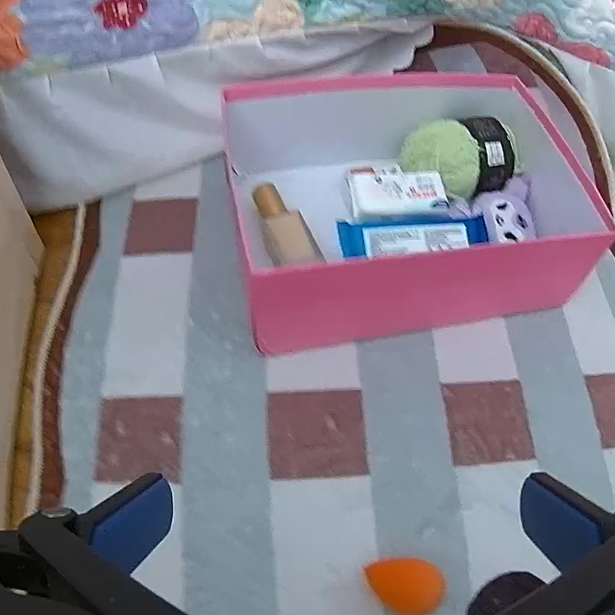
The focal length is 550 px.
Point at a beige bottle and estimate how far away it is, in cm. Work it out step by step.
Pixel: (280, 225)
Endpoints: (262, 235), (302, 217)
Apparent size = √((302 − 262)² + (235 − 217)²) = 44 px
Actual size ≈ 3.6 cm
Distance = focal length × actual size / apparent size = 550 × 3.6 / 44 = 45.0 cm
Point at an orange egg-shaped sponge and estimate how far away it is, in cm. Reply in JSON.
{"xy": [404, 583], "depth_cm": 31.9}
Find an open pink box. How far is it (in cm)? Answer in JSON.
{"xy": [430, 295], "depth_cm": 39.4}
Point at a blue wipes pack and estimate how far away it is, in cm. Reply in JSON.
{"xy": [412, 237], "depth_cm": 43.2}
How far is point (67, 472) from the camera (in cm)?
35.8
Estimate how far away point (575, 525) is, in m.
0.11
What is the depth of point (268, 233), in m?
0.44
